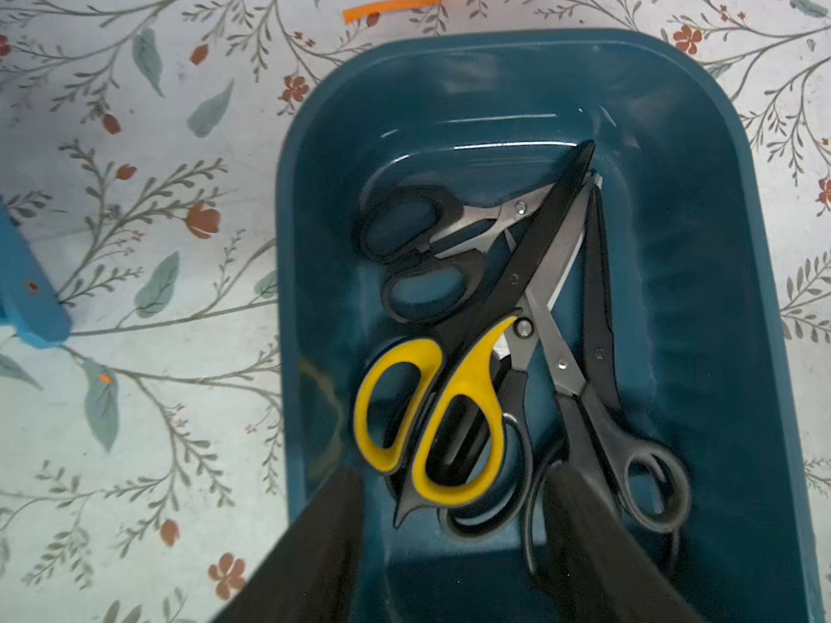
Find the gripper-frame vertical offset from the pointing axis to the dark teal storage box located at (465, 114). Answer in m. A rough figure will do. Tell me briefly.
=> The gripper should go 0.06 m up.
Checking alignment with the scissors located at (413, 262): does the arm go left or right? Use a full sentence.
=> Measured against the claw, the scissors located at (413, 262) lies left.
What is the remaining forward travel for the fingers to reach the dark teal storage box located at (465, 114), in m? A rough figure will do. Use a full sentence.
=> Along where the gripper points, the separation between its tips and the dark teal storage box located at (465, 114) is 0.14 m.
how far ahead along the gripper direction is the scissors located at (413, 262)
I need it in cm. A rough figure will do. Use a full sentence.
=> Ignoring sideways offset, the scissors located at (413, 262) is ahead of the fingertips along the gripper's pointing direction by 11 cm.
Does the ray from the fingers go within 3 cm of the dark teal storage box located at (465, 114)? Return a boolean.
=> False
